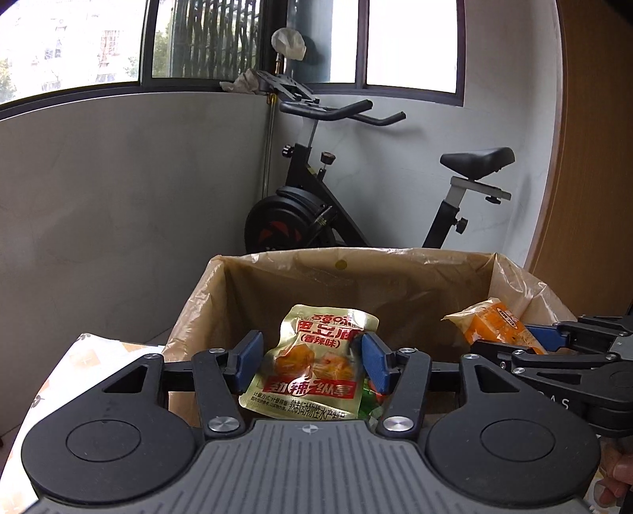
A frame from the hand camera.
Is the distance from the camera to the spot at pixel (139, 98) greater than the distance to the plastic-lined cardboard box at (356, 273)?
Yes
Which one is more in the foreground, the gold snack pouch at (313, 366) or the exercise bike at (317, 214)?
gold snack pouch
If you measured from the camera, would the spot at pixel (334, 78) or the orange pack at (495, 322) be closer?
orange pack at (495, 322)
